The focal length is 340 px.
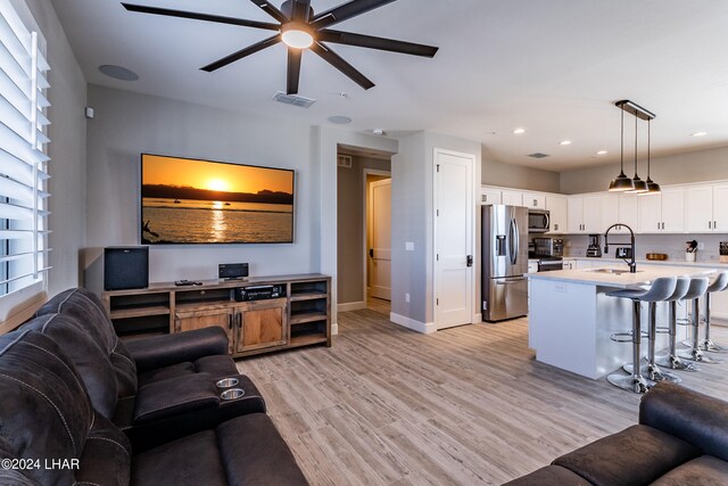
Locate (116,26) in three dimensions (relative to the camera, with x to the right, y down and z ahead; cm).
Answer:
(-170, -149, 237)

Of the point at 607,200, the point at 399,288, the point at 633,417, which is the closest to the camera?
the point at 633,417

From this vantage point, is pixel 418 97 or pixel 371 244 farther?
pixel 371 244

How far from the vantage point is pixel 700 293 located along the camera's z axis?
120 inches

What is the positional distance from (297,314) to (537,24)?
351 centimetres

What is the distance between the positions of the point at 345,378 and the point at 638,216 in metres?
6.01

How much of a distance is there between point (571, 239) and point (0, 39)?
8.41 metres

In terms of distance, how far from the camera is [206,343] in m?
2.30

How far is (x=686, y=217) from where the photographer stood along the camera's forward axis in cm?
553

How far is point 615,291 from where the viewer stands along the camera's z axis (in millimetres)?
3031

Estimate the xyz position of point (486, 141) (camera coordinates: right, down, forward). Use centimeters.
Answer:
(184, -152, 519)

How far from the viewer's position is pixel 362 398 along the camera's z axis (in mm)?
2736

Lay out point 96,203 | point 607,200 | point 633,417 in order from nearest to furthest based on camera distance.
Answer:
point 633,417 < point 96,203 < point 607,200

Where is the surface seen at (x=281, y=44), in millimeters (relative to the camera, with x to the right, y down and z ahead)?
(-610, -1464, 2551)

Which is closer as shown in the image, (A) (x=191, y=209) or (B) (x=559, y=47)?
(B) (x=559, y=47)

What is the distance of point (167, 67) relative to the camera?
9.67 ft

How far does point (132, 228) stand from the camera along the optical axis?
3467 mm

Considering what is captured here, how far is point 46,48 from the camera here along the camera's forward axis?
2.00m

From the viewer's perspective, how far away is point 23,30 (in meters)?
1.57

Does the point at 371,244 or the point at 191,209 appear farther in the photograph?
the point at 371,244

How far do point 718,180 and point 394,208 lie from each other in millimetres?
5087

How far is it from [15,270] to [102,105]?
2.22m

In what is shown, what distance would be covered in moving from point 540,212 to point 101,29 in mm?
6245
